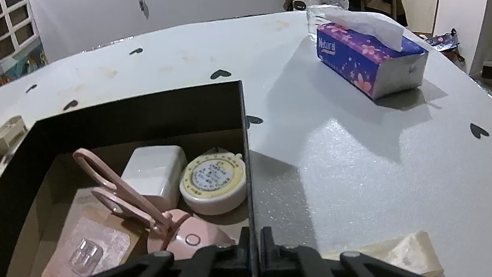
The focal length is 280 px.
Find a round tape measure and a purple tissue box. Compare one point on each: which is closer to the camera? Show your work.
Round tape measure: at (213, 181), depth ~ 19.8 cm
Purple tissue box: at (378, 70), depth ~ 25.6 cm
Compare the depths: 19.8 < 25.6
Closer to the camera: round tape measure
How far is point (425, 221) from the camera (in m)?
0.179
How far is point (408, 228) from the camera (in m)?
0.177
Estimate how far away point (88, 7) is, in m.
0.900
